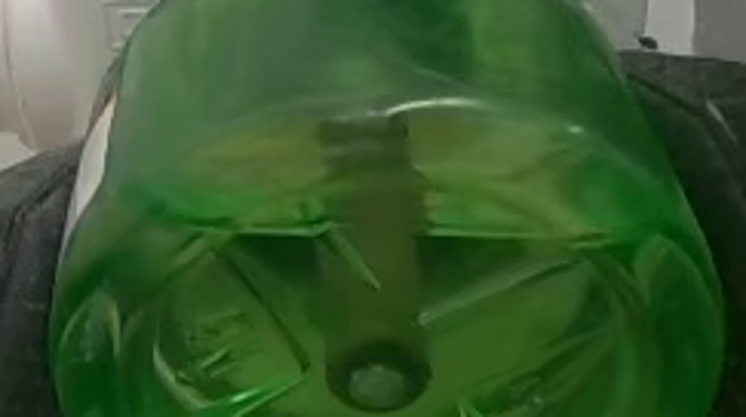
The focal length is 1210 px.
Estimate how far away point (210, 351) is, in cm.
7.5
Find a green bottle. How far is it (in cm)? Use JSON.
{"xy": [391, 305], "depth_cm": 7.4}
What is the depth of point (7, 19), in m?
0.11
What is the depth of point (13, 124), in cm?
11.0
